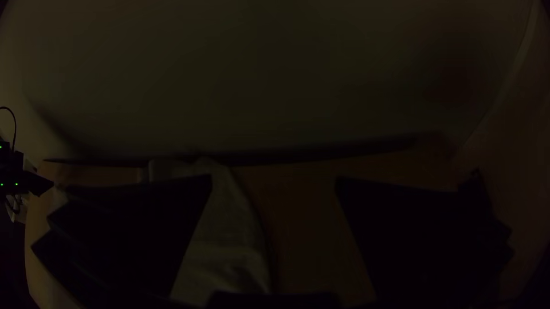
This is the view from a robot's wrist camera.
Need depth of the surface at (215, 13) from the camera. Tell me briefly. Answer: It's 14.3 centimetres away.
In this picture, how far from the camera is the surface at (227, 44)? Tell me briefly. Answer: Roughly 17.0 centimetres from the viewpoint.
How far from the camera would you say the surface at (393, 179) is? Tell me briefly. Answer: Close to 24.4 centimetres.
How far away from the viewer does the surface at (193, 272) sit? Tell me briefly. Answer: Depth: 18.4 centimetres.
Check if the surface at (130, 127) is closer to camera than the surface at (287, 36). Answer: No
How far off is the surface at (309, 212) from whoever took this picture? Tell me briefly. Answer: Roughly 23.0 centimetres.
